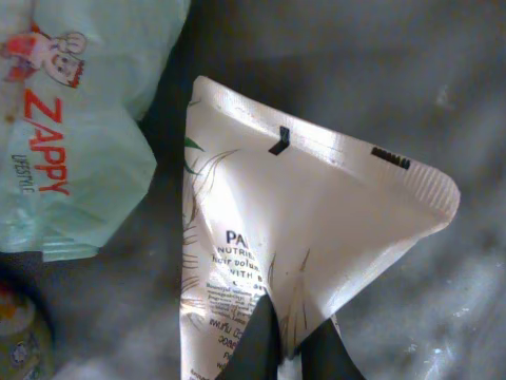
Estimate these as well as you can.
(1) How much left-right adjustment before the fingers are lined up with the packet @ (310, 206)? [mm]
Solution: 6mm to the right
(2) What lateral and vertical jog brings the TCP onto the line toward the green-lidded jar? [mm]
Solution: 91mm to the left, 16mm down
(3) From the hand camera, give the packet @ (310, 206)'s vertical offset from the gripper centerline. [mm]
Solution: 25mm up
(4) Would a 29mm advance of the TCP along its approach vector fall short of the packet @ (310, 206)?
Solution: No
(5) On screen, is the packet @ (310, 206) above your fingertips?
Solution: Yes
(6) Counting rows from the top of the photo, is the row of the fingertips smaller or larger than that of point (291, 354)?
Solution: Smaller
